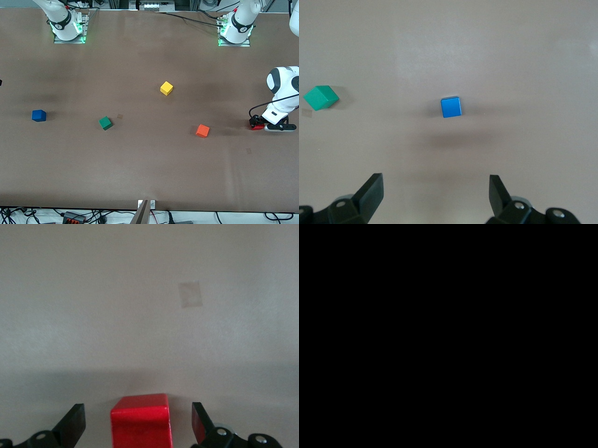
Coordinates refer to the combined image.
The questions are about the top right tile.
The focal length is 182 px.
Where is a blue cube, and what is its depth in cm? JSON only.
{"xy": [451, 107], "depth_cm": 48.2}
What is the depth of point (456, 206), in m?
0.594
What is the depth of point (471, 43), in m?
0.496
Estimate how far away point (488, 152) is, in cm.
55.8
